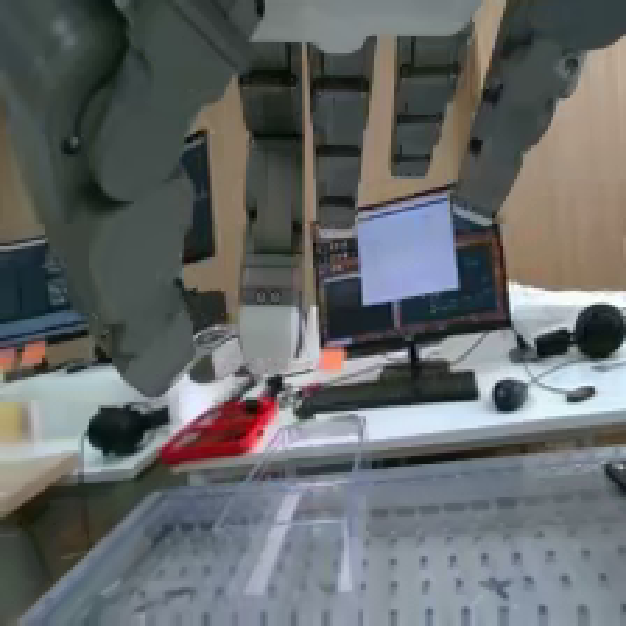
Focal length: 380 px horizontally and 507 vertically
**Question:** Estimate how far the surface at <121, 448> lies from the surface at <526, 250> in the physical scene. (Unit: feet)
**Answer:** About 8.1 feet

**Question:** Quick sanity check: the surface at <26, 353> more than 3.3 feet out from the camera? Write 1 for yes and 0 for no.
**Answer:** 1

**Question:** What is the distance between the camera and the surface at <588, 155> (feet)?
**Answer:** About 7.9 feet

